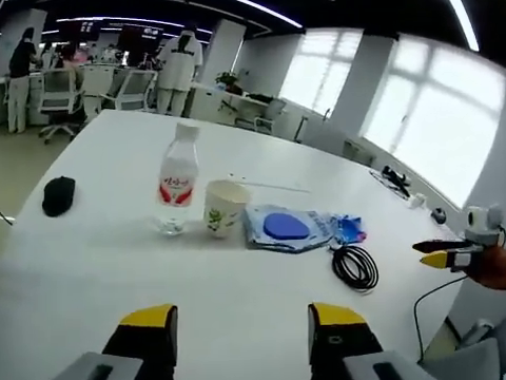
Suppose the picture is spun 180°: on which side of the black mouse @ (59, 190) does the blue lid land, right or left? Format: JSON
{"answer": "left"}
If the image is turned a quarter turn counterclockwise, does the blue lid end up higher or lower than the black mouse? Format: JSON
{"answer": "higher"}
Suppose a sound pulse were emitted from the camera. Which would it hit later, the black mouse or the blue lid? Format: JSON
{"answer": "the blue lid"}
